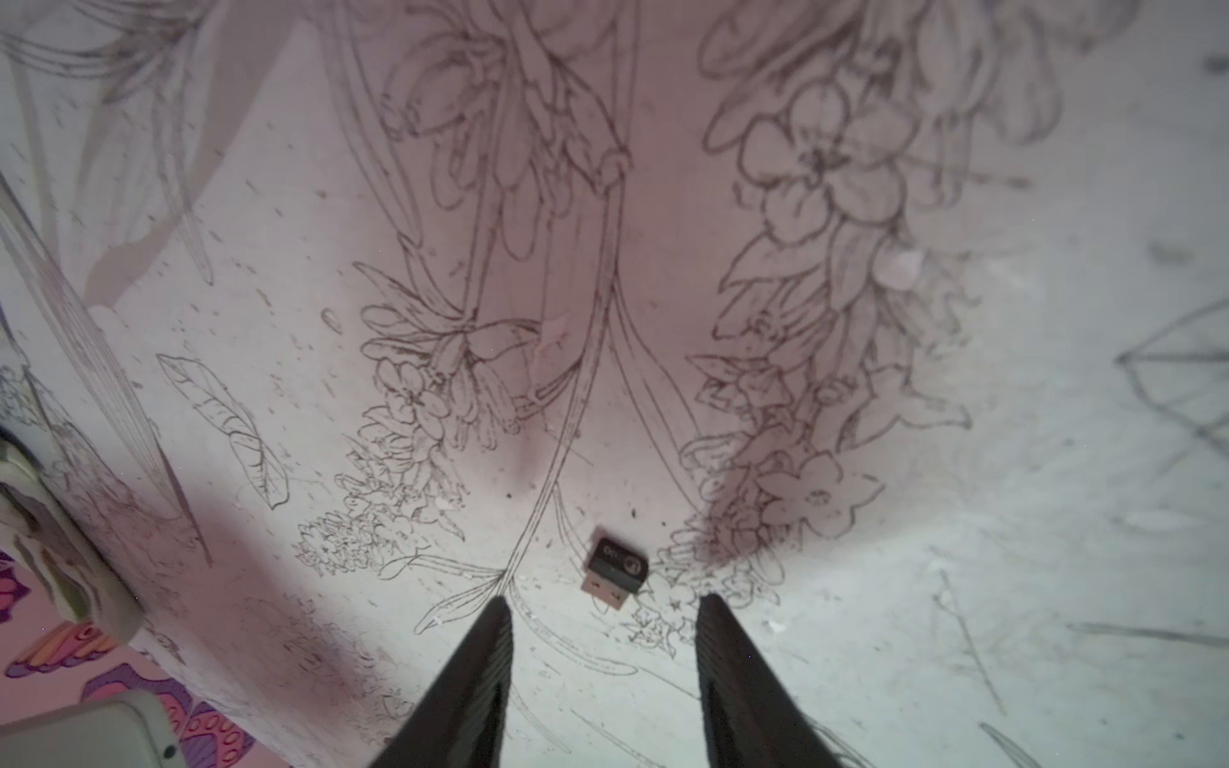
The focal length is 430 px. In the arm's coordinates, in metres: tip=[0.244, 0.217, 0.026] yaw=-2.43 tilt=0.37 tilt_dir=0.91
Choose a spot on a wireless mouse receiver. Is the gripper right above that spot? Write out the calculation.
Wireless mouse receiver: at (614, 574)
Spot straight below the gripper: (635, 544)
Gap right in the picture ≈ -0.004 m
Gap up in the picture ≈ -0.010 m
Picture right, in the arm's axes = (cos(yaw), sin(yaw)) = (cos(-2.43), sin(-2.43)) = (-0.757, -0.653)
Picture up, in the arm's axes = (-sin(yaw), cos(yaw)) = (0.653, -0.757)
Move = gap right · picture right + gap up · picture up = -0.004 · (-0.757, -0.653) + (-0.010) · (0.653, -0.757) = (-0.004, 0.010) m
New position = tip + move = (0.244, 0.217) + (-0.004, 0.010) = (0.240, 0.227) m
Distance to move = √((-0.004)² + 0.010²) = 0.011 m
Lined up (within 0.02 m)? 0.011 < 0.02, so yes
